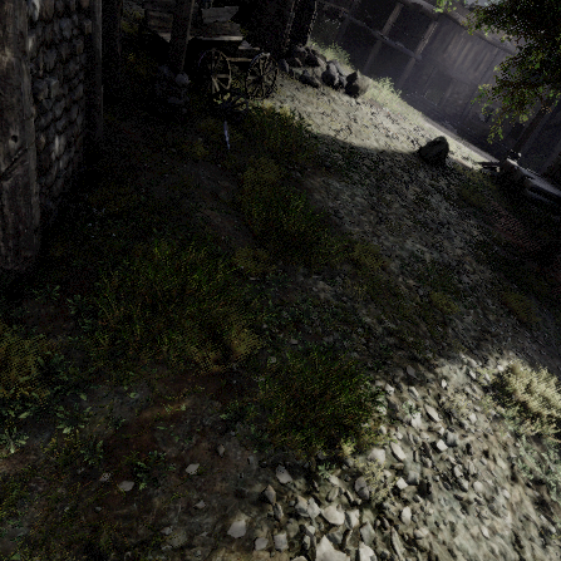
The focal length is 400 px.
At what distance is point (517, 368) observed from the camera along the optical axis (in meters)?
6.46

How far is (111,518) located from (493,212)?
14926 millimetres

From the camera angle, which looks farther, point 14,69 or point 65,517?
point 14,69

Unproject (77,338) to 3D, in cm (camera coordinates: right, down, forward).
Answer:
(-215, 63, 430)

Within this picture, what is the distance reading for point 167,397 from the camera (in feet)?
12.9

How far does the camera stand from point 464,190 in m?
14.0

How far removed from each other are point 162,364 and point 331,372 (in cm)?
200

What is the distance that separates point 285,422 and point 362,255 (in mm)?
4207

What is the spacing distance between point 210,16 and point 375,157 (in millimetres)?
5922

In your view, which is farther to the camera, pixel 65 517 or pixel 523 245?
pixel 523 245

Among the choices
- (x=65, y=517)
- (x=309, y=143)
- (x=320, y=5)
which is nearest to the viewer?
(x=65, y=517)

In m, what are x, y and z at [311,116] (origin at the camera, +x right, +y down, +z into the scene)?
(1.02, -5.05, 13.18)

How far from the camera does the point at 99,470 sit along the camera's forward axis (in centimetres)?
342

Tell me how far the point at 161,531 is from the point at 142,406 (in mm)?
1192

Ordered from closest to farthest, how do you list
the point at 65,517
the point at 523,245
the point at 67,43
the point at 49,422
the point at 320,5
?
1. the point at 65,517
2. the point at 49,422
3. the point at 67,43
4. the point at 523,245
5. the point at 320,5

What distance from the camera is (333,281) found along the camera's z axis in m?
6.47

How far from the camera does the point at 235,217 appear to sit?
7181 mm

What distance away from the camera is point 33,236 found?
15.3 ft

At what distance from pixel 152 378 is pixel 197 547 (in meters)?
1.70

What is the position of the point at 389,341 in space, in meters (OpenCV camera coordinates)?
(1.69, 0.97, 6.03)

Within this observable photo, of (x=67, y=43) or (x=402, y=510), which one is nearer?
(x=402, y=510)

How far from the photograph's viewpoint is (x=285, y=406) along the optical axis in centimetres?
406

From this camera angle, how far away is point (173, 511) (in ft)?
10.9
